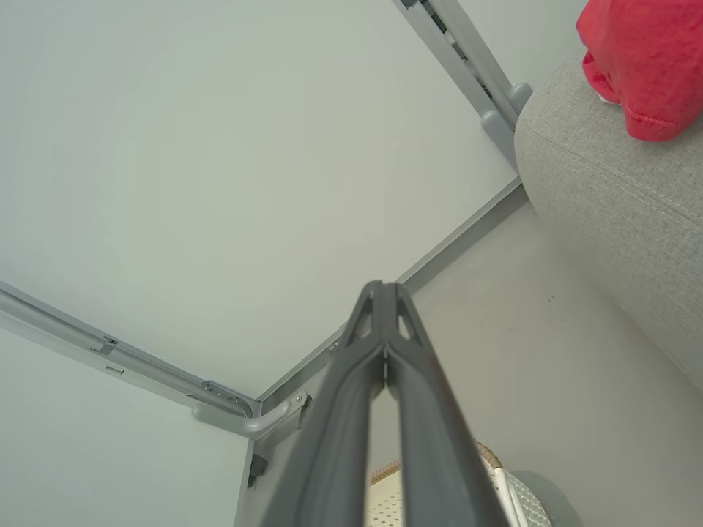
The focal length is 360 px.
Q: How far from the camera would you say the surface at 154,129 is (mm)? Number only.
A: 628
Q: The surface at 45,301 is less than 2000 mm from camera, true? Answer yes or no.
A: Yes.
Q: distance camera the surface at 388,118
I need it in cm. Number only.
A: 63.6
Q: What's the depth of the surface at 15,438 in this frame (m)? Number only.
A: 0.596
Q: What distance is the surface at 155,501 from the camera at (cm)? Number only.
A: 67.9
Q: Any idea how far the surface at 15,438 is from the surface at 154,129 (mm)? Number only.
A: 564
